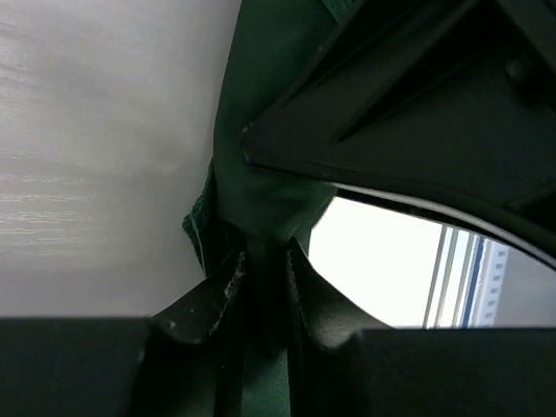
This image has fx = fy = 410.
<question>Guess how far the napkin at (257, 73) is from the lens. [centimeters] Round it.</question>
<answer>13 cm</answer>
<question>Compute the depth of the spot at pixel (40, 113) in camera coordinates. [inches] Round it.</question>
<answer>4 in</answer>
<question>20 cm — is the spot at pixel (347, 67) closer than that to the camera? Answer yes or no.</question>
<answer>yes</answer>
